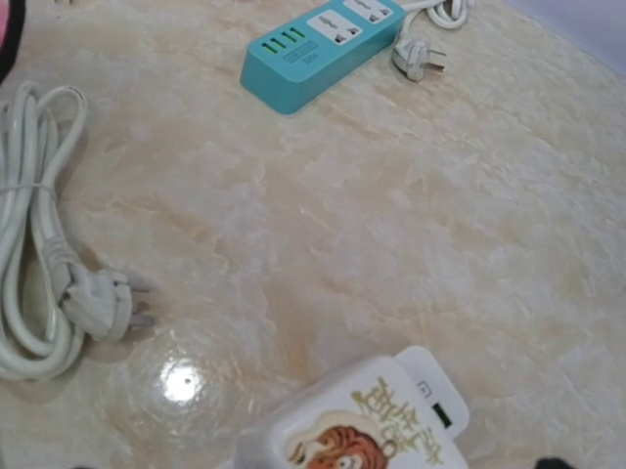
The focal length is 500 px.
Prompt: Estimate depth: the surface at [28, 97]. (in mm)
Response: 253mm or so.

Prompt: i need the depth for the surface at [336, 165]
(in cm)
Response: About 32.9cm.

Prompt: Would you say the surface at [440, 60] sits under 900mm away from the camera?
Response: Yes

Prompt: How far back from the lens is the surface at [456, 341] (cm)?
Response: The camera is 28.2cm from the surface at [456, 341].

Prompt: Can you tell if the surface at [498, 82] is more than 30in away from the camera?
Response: No

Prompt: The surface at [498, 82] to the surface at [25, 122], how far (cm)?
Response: My estimate is 38.8cm.

